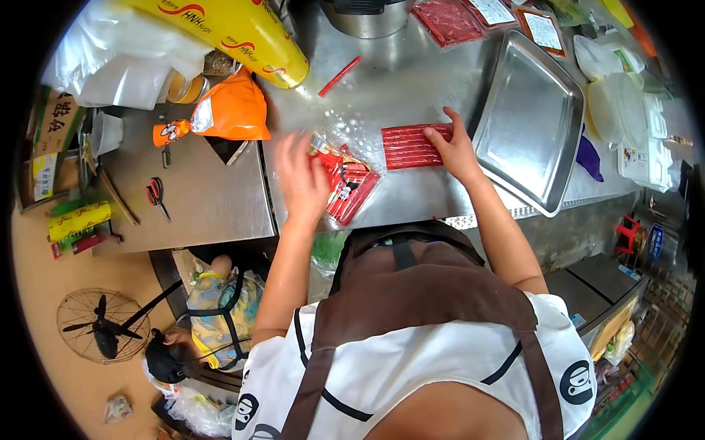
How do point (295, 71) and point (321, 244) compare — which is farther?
point (321, 244)

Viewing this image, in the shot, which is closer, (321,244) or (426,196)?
(426,196)

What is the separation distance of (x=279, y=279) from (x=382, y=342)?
8.31 inches

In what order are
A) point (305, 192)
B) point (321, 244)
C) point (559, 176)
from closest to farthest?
point (305, 192), point (559, 176), point (321, 244)

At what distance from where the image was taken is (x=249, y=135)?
0.374 metres

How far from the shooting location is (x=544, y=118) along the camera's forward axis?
36.8 cm

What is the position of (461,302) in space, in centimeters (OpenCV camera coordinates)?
(9.8, 7.7, 18.9)

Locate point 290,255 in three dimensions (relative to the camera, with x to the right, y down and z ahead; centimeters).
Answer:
(-10.6, 5.5, 34.7)

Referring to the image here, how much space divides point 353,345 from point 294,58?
1.508 ft

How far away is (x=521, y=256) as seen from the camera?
289 millimetres

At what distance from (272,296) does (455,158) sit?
14.63 inches

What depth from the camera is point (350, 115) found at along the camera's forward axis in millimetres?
411

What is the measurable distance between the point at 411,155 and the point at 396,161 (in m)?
0.031

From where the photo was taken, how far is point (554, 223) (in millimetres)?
1290

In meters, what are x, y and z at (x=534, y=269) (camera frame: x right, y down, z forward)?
(0.287, 0.078, 0.280)

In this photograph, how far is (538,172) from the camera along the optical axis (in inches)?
16.02

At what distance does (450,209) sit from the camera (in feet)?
1.809

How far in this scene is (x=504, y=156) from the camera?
1.336 feet

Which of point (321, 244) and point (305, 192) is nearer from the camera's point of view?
point (305, 192)

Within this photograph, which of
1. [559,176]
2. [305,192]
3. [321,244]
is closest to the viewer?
[305,192]

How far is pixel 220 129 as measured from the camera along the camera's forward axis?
361mm

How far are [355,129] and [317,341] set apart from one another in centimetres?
37.0

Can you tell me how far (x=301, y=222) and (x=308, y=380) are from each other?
0.232m
